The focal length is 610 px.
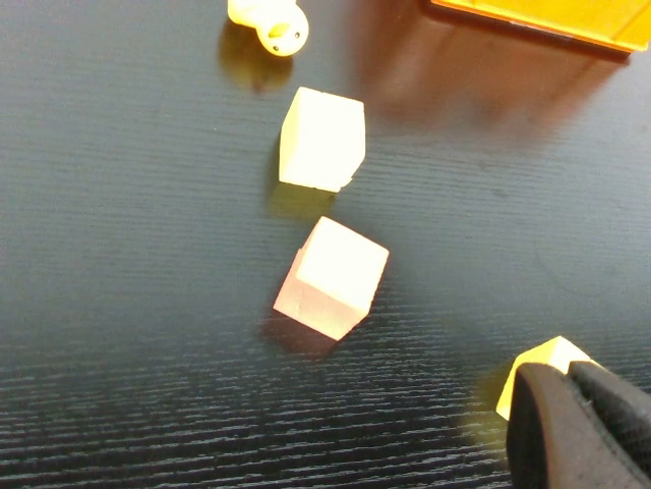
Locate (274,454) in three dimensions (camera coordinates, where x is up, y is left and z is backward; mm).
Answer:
(-88, 21, -268)

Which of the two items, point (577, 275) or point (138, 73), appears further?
point (577, 275)

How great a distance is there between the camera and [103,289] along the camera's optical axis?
0.909 ft

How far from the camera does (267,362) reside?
287 millimetres

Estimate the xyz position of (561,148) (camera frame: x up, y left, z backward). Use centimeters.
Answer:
(7.4, -16.9, -43.6)

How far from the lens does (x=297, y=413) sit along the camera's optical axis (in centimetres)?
28.1

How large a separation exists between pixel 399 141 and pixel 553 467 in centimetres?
32.2

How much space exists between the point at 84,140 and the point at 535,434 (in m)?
0.28

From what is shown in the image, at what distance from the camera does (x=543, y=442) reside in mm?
87

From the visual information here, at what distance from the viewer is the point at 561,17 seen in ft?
1.58

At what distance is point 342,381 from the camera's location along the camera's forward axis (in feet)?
0.97

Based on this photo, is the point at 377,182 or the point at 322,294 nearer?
the point at 322,294

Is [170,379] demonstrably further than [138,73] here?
No

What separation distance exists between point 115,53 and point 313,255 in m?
0.17

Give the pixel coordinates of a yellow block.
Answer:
(545, 360)

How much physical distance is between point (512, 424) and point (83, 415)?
0.19m

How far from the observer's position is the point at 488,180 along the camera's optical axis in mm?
396

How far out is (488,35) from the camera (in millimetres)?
468
